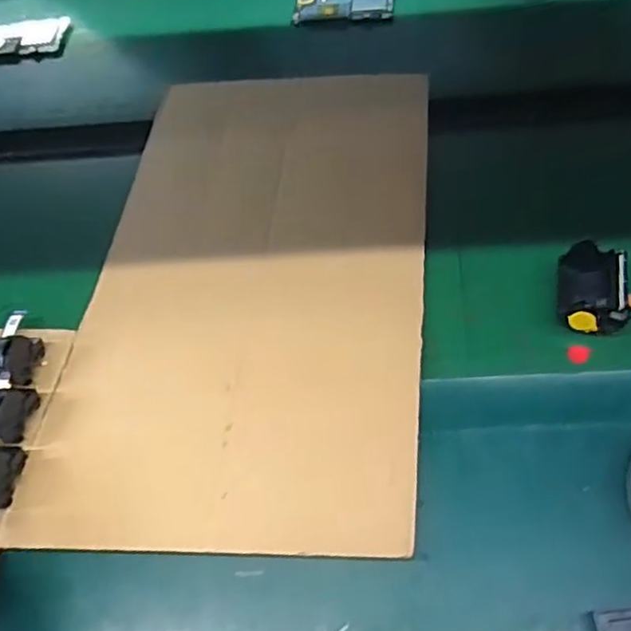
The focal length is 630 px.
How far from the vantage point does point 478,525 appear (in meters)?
0.418

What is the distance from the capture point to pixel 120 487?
484 mm

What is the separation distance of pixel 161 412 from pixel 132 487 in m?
0.063

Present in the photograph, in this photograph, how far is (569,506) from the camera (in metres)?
0.411

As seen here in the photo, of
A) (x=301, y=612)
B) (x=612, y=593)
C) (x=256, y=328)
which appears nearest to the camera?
(x=612, y=593)

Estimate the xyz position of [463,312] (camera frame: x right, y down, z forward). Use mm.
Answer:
(128, -2, 526)

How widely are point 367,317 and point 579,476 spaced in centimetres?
21.3

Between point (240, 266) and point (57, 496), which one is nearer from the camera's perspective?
point (57, 496)

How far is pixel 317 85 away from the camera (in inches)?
27.76

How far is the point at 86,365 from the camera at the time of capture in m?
0.560

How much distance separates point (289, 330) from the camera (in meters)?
0.542

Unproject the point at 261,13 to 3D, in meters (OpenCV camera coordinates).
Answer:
(-0.064, -0.383, 0.834)

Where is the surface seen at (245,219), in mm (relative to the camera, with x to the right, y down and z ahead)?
(-65, -93, 633)

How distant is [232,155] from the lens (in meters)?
0.673

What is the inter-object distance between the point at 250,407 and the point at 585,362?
269 mm

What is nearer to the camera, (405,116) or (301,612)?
(301,612)

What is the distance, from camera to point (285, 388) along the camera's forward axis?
1.655 feet

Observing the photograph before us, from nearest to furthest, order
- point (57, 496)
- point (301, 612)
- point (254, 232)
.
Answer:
1. point (301, 612)
2. point (57, 496)
3. point (254, 232)

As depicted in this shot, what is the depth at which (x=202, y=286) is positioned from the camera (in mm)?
590

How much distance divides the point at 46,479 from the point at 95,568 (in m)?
0.086

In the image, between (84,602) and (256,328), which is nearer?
(84,602)

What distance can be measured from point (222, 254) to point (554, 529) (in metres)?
0.380

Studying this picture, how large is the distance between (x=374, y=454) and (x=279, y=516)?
0.080m
